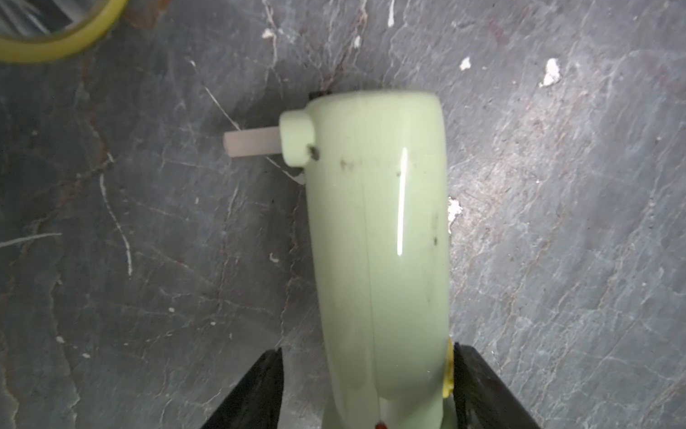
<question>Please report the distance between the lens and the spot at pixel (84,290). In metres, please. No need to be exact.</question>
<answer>Roughly 0.11m</answer>
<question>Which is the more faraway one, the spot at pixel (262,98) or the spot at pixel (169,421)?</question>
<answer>The spot at pixel (169,421)</answer>
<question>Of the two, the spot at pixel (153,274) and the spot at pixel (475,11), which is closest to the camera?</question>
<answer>The spot at pixel (475,11)</answer>
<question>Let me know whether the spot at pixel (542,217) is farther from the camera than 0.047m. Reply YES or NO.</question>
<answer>YES</answer>
